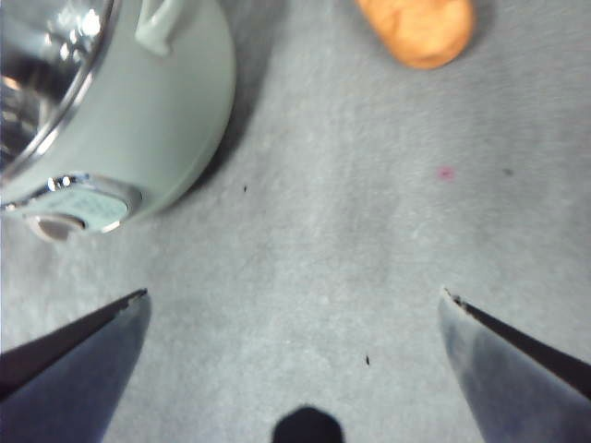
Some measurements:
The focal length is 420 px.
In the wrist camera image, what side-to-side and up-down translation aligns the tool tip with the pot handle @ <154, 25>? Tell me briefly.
I'd say 0.090 meters left and 0.090 meters up.
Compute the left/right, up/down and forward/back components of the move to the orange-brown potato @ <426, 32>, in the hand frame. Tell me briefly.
Head 0.075 meters right, 0.087 meters up and 0.178 meters forward.
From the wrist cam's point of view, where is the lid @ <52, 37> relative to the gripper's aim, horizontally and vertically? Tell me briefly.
0.230 meters left and 0.090 meters up.
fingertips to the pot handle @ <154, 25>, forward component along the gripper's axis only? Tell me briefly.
Roughly 0.174 meters.
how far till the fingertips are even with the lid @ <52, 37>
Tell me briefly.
Roughly 0.313 meters ahead of the tips.
